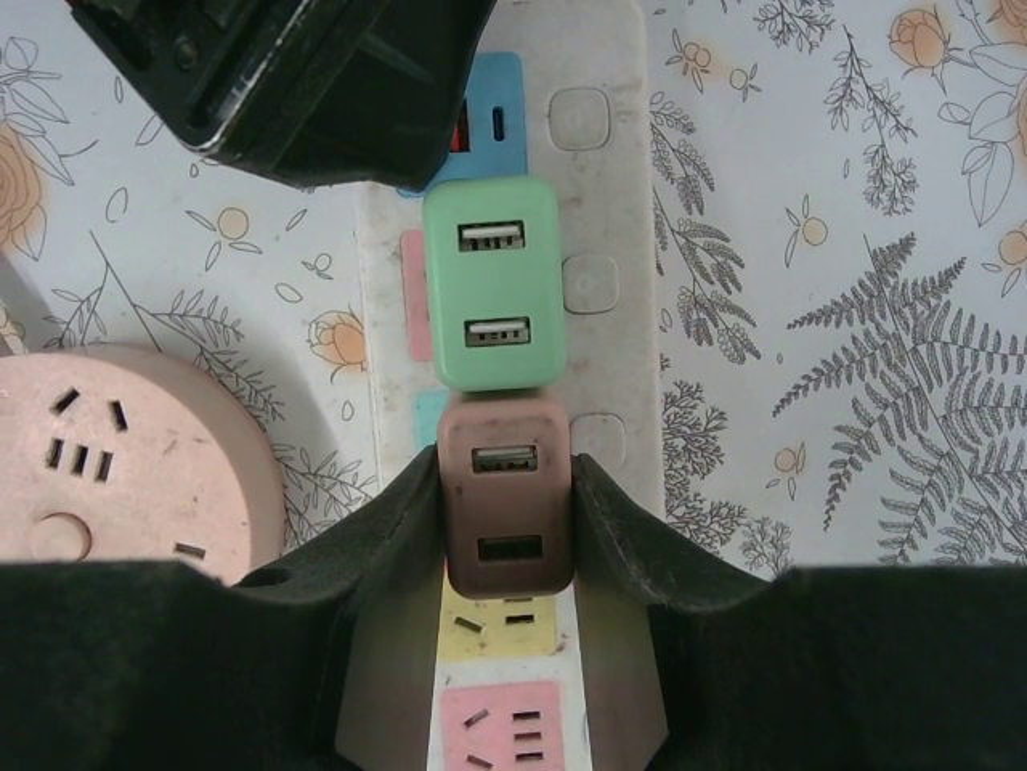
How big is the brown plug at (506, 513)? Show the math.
Physical size ≈ 4.0 cm
Edge pixels: (501, 393), (511, 597)
Size in the image = √((511 - 501)² + (597 - 393)²) = 204 px
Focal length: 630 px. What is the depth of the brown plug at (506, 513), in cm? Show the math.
Depth = focal length · physical size / size in the image = 630 · 4.0 / 204 = 12.4 cm
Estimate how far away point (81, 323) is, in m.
0.19
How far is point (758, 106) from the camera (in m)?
0.19
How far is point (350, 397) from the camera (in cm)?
19.6
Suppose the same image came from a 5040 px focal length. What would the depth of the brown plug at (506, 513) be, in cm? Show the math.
Depth = focal length · physical size / size in the image = 5040 · 4.0 / 204 = 98.8 cm
